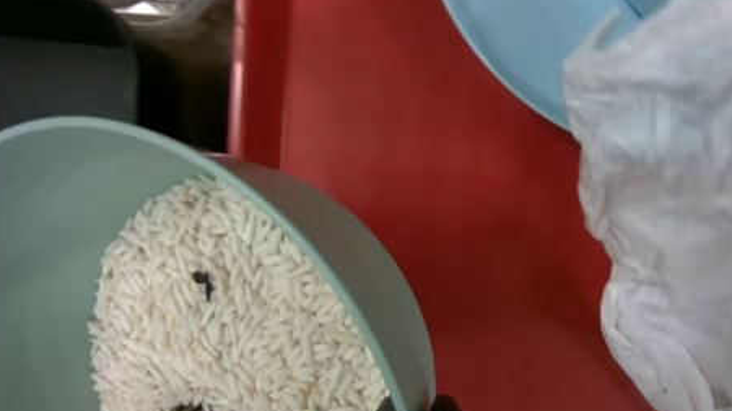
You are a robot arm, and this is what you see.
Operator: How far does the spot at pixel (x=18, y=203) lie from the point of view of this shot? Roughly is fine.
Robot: 12cm.
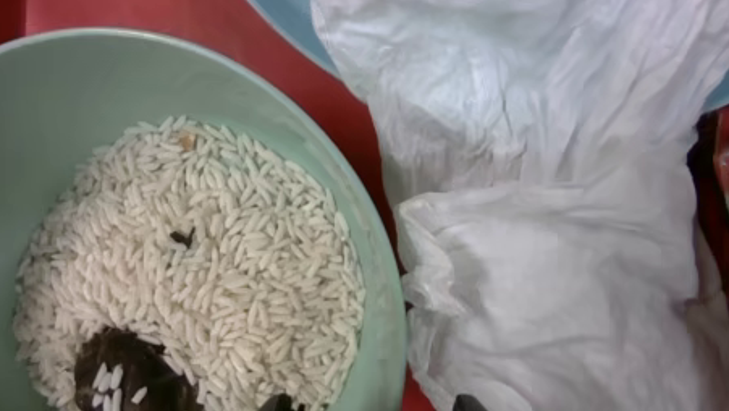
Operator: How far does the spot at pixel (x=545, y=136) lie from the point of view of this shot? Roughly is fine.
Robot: 11cm.
